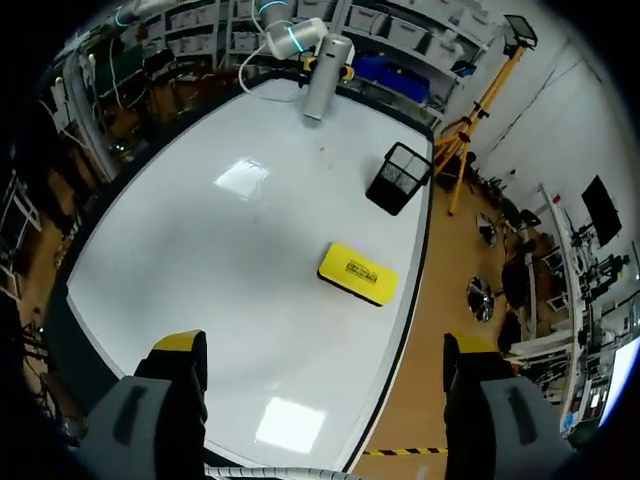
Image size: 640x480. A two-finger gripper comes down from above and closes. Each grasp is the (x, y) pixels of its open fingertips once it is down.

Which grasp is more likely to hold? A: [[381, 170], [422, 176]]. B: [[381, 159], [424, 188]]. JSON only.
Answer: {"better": "B", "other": "too_narrow"}

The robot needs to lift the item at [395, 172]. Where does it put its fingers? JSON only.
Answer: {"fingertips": [[382, 158], [424, 187]]}

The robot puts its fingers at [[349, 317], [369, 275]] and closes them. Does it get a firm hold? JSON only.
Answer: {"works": false, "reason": "finger_hits_object"}

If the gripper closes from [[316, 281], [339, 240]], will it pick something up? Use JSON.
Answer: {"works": false, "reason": "off_balance"}

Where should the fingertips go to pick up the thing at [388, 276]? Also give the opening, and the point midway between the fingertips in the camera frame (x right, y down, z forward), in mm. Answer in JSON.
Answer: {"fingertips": [[340, 300], [359, 251]], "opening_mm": 83, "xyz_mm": [37, 43, 300]}

